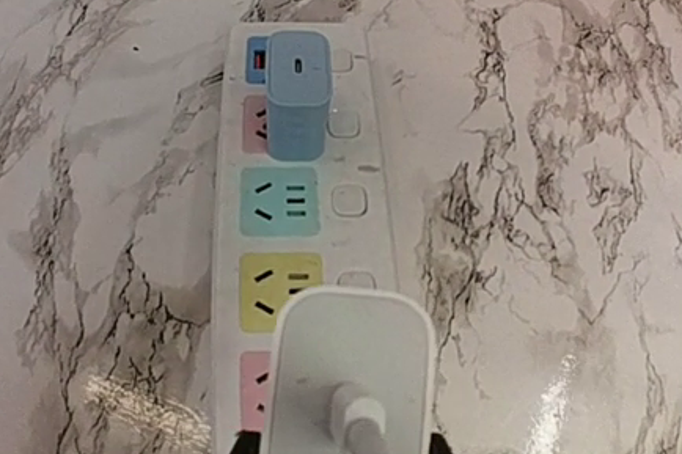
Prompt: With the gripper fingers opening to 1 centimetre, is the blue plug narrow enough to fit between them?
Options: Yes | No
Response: No

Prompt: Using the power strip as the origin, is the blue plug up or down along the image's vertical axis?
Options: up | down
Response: up

